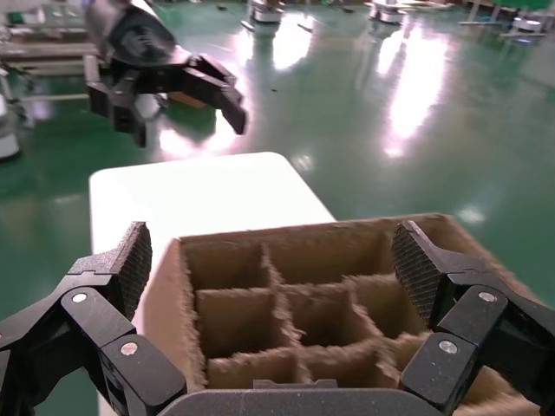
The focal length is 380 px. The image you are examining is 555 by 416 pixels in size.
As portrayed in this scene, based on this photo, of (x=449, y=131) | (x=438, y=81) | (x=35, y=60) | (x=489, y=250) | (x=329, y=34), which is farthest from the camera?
(x=329, y=34)

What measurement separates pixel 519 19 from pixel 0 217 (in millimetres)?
7771

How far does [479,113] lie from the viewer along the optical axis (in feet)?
12.32

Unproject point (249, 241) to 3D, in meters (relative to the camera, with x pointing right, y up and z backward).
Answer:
(-0.038, -0.043, -0.490)

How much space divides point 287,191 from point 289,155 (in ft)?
5.83

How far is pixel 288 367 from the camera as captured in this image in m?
0.38

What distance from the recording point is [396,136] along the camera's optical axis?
319.7 centimetres

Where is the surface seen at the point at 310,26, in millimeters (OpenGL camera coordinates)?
(488, 2746, -5789)

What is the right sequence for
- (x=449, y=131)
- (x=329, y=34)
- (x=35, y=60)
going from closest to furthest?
(x=35, y=60) → (x=449, y=131) → (x=329, y=34)

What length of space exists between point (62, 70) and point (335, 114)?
2.66 metres

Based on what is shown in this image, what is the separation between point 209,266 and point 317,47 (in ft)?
16.39

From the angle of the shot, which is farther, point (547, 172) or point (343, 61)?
point (343, 61)

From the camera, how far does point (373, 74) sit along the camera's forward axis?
4.32 meters

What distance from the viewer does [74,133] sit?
266.5 centimetres

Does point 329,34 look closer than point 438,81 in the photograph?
No

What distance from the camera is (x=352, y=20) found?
20.971 feet

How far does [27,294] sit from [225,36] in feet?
14.24

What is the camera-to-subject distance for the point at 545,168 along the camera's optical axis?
304.2cm

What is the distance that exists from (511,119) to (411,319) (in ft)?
12.89

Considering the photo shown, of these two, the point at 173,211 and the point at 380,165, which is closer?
the point at 173,211

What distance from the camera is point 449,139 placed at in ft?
10.65

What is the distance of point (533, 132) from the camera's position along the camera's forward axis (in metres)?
3.56

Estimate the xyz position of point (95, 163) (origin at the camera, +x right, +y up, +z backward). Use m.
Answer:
(-1.203, 0.296, -2.402)
